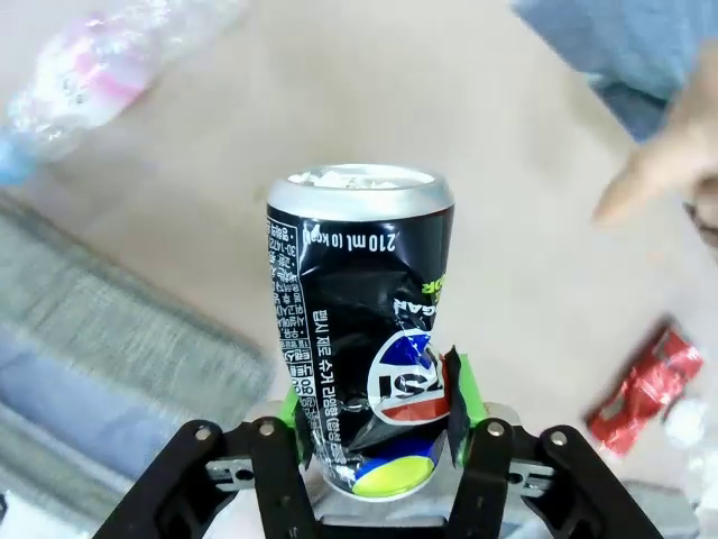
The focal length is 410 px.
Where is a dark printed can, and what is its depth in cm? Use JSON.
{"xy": [360, 233], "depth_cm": 9.7}
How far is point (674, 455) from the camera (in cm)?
38.9
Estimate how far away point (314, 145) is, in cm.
20.9
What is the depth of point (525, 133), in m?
0.22
